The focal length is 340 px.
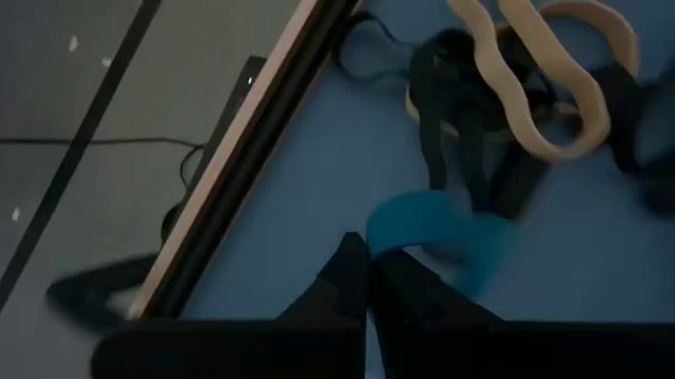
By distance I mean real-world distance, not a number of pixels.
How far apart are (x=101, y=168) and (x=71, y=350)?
70.5cm

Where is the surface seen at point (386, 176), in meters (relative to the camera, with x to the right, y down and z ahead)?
(0.033, -0.012, 0.242)

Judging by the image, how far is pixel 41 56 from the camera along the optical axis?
1334 millimetres

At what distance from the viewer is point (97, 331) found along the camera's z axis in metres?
0.236

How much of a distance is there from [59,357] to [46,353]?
62 millimetres

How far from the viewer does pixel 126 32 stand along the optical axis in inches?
49.61

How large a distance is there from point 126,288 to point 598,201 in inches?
13.84

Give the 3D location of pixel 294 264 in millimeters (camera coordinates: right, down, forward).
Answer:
(-33, 54, 254)

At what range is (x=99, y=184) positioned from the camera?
1262mm

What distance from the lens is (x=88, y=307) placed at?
0.824 feet

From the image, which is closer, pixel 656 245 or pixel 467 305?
pixel 467 305

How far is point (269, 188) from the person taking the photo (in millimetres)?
259

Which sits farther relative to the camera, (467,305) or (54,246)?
(54,246)

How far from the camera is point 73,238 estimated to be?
1285mm

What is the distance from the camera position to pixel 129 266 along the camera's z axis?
0.943ft

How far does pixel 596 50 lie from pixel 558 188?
9.2 cm
